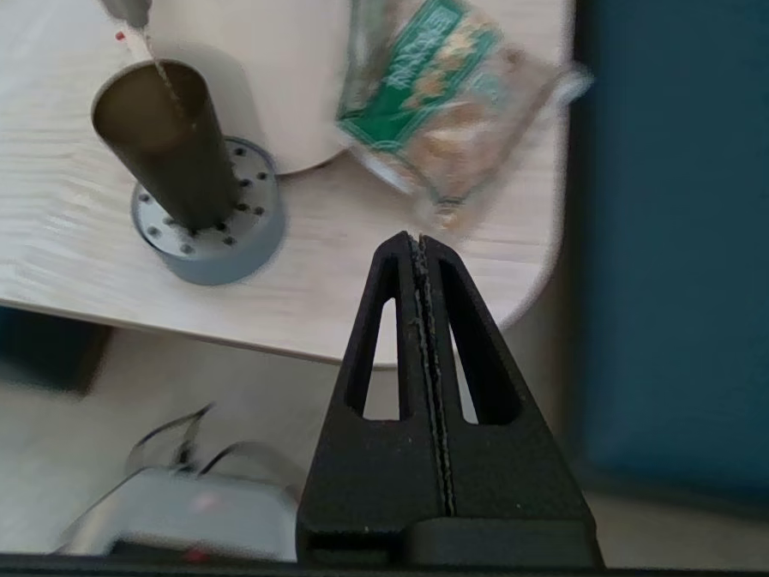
<question>Suppose a gust pushed the black cup rightward in the camera's view. Would that bring it nearer to the packet at (447, 88) side to side? Format: JSON</question>
<answer>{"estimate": "yes"}</answer>
<question>After rotating the image 180 degrees, is the black cup on the right or left of the packet at (447, 88)? Format: JSON</question>
<answer>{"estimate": "right"}</answer>
<question>If the robot was trying to centre the round grey perforated drip tray at (213, 255), did its aim overshoot to the right? Format: JSON</question>
<answer>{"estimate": "yes"}</answer>
